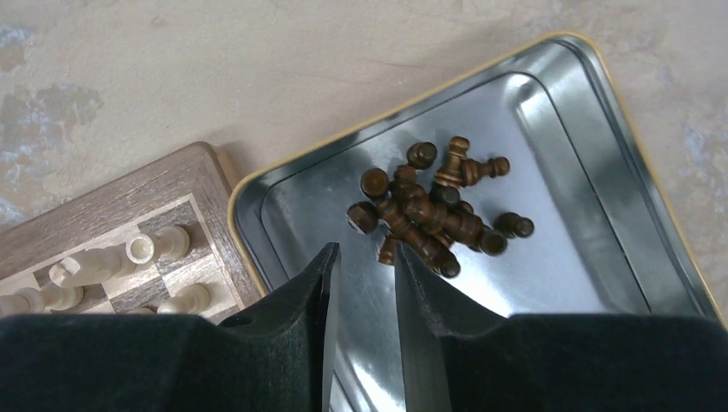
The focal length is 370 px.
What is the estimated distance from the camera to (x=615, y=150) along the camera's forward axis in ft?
0.581

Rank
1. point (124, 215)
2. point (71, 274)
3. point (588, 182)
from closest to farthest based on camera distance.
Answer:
point (71, 274) < point (124, 215) < point (588, 182)

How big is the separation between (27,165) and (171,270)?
116 mm

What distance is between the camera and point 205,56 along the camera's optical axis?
0.708 feet

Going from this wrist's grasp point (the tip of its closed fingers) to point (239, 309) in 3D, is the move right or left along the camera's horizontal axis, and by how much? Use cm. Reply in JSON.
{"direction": "left", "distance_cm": 6.7}

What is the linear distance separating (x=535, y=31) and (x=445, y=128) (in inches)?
3.11

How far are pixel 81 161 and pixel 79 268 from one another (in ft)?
0.302

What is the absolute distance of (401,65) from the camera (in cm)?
21.7

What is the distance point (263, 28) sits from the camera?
8.49 inches

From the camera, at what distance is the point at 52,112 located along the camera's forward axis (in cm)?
21.6

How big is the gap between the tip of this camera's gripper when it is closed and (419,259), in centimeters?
3.3

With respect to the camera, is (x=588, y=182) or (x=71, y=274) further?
(x=588, y=182)

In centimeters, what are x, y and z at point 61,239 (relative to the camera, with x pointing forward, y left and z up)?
(19.2, 16.1, -1.4)

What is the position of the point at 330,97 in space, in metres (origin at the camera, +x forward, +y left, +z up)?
(0.217, 0.023, 0.067)

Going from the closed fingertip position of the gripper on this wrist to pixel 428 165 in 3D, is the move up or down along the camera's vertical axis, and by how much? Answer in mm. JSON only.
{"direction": "up", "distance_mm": 41}

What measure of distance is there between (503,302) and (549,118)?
10.9 cm

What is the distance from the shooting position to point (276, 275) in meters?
0.192

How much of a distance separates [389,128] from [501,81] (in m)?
0.070

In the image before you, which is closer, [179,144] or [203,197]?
[203,197]

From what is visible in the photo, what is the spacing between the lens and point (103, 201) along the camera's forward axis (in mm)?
192

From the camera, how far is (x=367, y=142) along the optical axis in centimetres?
21.4

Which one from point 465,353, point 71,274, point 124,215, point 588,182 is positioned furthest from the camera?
point 588,182

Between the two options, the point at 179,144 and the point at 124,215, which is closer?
the point at 124,215

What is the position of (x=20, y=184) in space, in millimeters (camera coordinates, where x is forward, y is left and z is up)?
(216, 206, 16)

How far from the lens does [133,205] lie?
19.2cm

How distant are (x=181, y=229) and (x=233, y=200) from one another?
48mm

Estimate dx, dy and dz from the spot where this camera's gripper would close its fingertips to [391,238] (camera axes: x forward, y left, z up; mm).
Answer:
(48, -13, 1)
